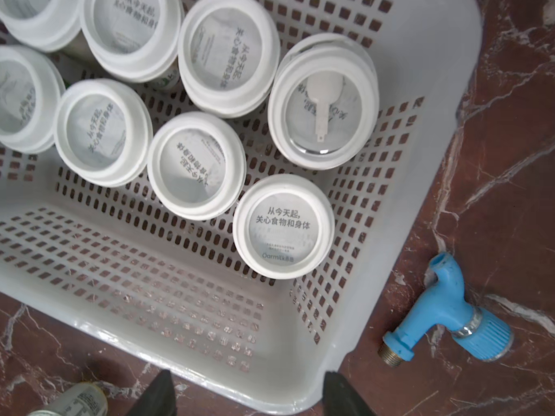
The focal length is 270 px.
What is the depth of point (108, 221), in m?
0.290
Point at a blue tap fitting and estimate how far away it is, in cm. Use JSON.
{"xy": [479, 330], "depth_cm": 23.1}
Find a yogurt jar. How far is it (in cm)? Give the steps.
Pixel: (230, 43)
Endpoints: (178, 54), (279, 54)
Apparent size = 279 - 178 = 101 px
Real size ≈ 6.7 cm
Depth = focal length · real size / apparent size = 270 · 6.7 / 101 = 17.9 cm
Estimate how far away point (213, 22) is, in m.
0.182
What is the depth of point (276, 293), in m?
0.275
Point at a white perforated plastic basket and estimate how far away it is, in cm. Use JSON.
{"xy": [141, 276], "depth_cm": 24.7}
